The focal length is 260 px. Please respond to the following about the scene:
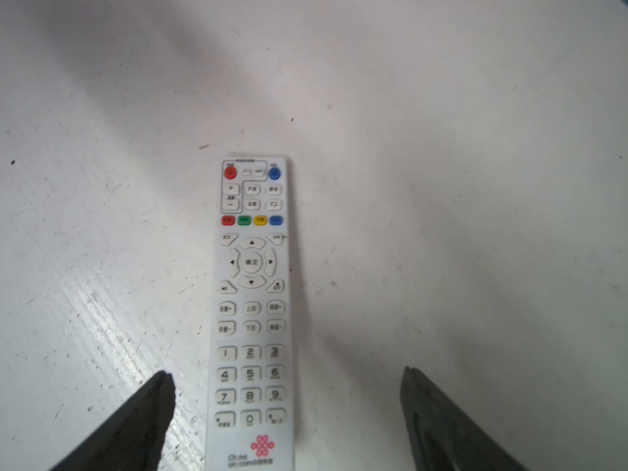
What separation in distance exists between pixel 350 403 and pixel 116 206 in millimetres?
204

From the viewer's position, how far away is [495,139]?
238mm

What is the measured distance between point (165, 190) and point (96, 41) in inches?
5.41

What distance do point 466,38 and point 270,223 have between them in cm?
24.9

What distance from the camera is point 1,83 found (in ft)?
0.585

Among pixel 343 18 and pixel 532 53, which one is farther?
pixel 532 53

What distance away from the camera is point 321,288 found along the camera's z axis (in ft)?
0.620

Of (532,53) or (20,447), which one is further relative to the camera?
(532,53)

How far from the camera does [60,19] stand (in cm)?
19.6

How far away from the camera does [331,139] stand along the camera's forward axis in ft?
0.698

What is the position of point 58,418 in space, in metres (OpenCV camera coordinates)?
(-0.154, 0.103, 0.146)

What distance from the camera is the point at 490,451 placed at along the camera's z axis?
0.065 meters

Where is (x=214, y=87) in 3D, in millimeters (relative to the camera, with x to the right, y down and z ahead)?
(-81, -112, 206)

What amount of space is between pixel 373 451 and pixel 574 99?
1.068ft

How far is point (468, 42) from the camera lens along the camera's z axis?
0.843ft

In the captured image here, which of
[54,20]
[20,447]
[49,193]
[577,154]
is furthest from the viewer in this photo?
[577,154]

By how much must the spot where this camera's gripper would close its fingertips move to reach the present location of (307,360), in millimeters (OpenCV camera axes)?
(5, 29, 85)

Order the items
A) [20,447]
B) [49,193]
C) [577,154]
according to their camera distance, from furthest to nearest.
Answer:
[577,154] > [49,193] > [20,447]

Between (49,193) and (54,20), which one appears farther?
(54,20)

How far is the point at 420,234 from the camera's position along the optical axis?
8.20 inches

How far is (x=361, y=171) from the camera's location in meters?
0.211

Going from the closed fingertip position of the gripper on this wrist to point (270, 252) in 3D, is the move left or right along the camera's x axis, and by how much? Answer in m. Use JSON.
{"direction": "left", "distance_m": 0.019}

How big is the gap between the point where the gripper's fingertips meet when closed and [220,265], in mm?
92

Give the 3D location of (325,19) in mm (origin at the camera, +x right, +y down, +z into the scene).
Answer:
(9, -182, 237)

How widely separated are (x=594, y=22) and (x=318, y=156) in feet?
1.041

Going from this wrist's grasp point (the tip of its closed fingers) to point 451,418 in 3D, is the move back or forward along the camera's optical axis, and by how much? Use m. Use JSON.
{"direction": "back", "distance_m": 0.020}

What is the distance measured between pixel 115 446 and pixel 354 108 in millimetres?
233
